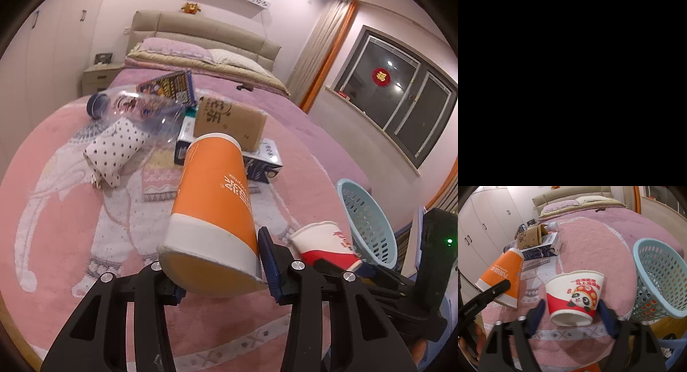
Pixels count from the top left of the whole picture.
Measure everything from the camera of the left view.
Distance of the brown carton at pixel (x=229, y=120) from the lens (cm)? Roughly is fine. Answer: 19 centimeters
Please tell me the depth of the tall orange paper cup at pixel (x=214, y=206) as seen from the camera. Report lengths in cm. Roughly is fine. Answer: 8 centimeters
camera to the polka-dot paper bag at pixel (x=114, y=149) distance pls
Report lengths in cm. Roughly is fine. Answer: 14 centimeters
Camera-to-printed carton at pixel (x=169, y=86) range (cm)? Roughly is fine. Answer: 21 centimeters
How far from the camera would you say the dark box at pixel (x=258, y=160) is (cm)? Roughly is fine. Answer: 20 centimeters
